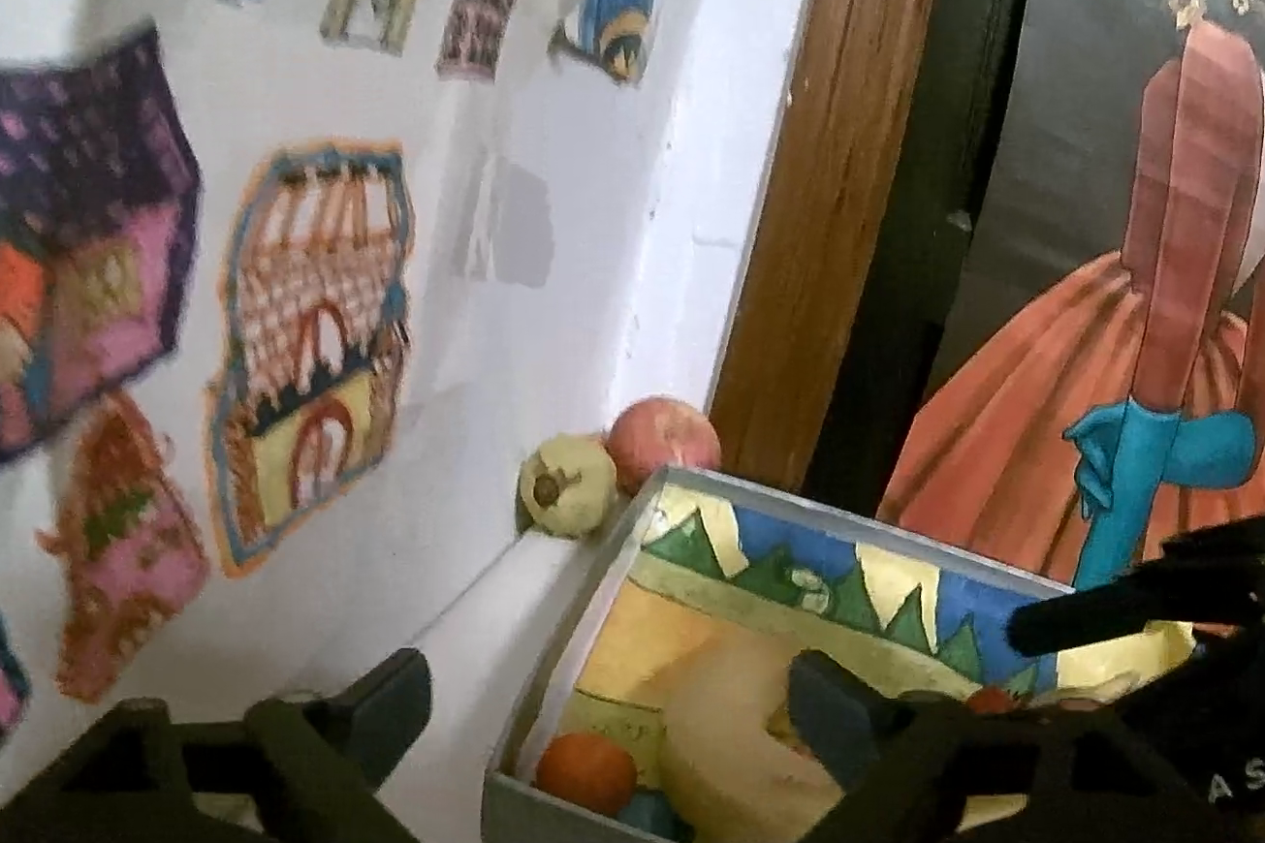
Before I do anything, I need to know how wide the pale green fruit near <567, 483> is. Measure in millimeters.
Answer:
52
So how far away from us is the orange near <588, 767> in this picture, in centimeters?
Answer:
20.8
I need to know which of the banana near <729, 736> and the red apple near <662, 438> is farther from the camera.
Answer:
red apple
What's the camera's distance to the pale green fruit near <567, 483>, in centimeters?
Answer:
35.8
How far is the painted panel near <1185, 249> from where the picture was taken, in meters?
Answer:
0.511
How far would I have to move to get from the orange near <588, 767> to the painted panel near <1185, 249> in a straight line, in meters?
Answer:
0.725
